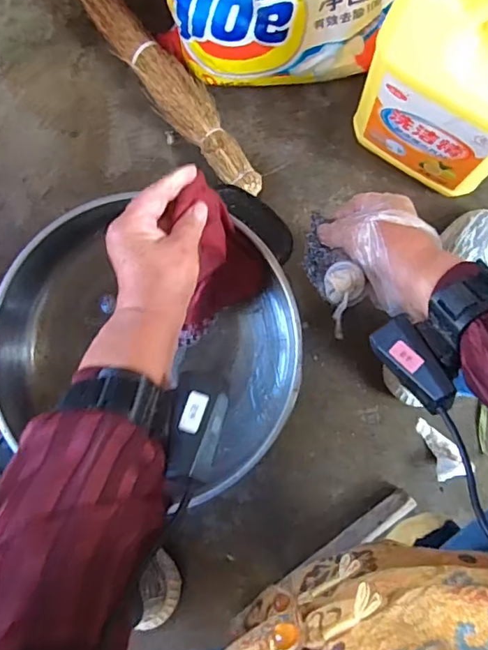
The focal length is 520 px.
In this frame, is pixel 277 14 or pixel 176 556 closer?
pixel 277 14

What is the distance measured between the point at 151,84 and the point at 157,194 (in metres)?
0.32

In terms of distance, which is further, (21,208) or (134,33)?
(21,208)

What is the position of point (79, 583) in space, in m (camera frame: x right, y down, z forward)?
(-0.081, 0.128, 0.266)

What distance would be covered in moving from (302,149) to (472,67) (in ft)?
0.87

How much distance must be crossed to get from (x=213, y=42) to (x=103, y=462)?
49.2 cm

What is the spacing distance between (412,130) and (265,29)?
0.626 feet

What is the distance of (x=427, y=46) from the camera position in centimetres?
43.6

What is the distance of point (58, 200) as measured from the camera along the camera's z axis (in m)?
0.71

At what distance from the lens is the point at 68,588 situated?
0.26 m

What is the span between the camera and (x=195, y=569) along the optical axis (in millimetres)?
656

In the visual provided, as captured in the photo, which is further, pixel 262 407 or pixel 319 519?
pixel 319 519

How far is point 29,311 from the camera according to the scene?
1.857 ft

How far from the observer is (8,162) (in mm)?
717

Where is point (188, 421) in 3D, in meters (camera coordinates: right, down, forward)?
(-0.035, 0.061, 0.336)

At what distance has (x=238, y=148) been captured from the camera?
0.65m

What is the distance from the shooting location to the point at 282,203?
65.6cm

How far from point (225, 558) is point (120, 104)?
1.984 feet

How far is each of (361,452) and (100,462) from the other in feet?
1.37

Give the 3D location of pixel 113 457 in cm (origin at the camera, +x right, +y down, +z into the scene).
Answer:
(-7.5, 7.6, 30.5)

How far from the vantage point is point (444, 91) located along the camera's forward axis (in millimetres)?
454

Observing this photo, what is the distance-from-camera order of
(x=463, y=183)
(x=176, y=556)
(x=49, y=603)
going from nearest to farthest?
(x=49, y=603) → (x=463, y=183) → (x=176, y=556)

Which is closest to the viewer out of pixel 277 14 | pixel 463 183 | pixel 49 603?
pixel 49 603
